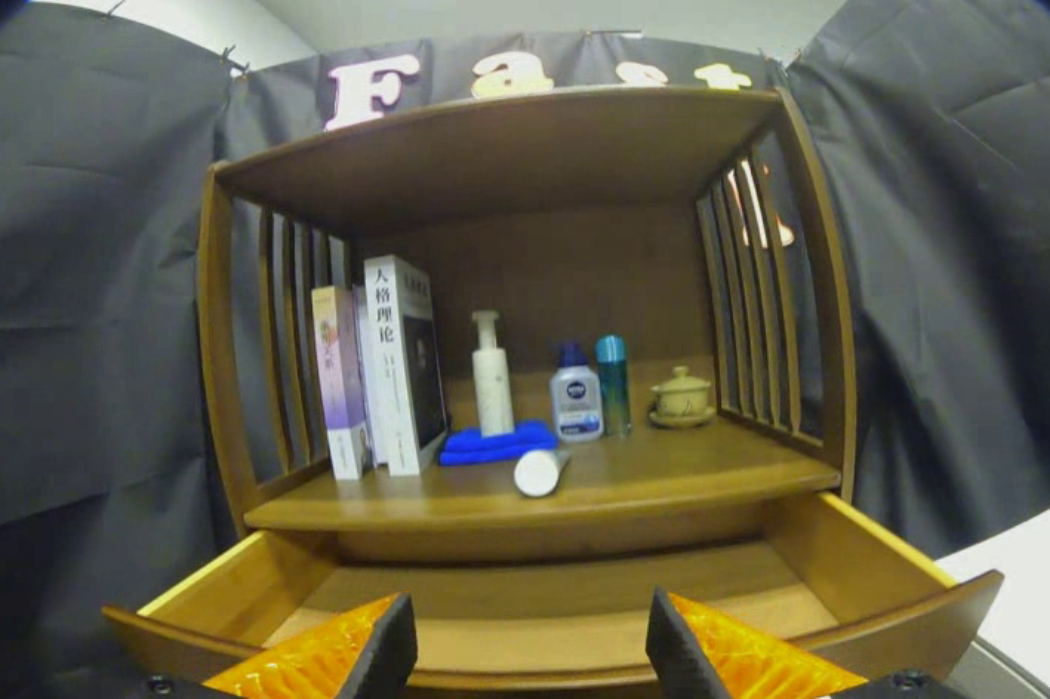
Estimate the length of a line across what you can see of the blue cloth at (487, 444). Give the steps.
Actual span ~ 13.0 cm
Edge pixels: (440, 451), (553, 435)
Span in pixels = sqrt((553 - 440)**2 + (451 - 435)**2) = 114 px
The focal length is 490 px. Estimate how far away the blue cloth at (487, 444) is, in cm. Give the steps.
Depth = focal length * actual span / span in pixels = 490 * 13.0 / 114 = 55.9 cm
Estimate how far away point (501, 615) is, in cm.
39.1
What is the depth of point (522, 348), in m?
0.688
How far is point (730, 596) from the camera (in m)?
0.365
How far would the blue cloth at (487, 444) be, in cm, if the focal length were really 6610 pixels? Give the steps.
Depth = focal length * actual span / span in pixels = 6610 * 13.0 / 114 = 753.8 cm
